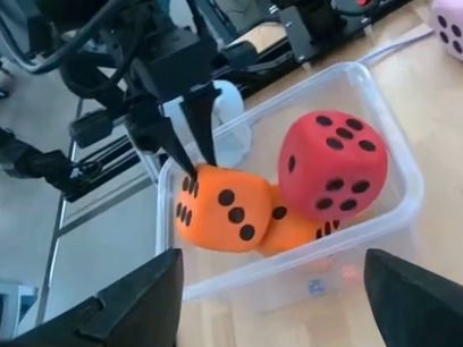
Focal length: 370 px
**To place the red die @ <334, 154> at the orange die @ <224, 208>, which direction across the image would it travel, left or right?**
left

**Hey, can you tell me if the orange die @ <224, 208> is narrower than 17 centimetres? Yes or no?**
yes

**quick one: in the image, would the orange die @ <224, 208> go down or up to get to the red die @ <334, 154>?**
up

